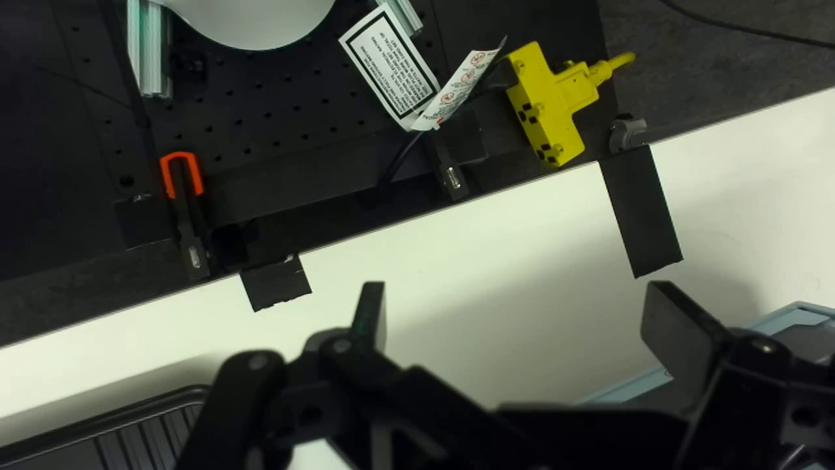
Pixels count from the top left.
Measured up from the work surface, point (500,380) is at 0 mm.
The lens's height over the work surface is 408 mm.
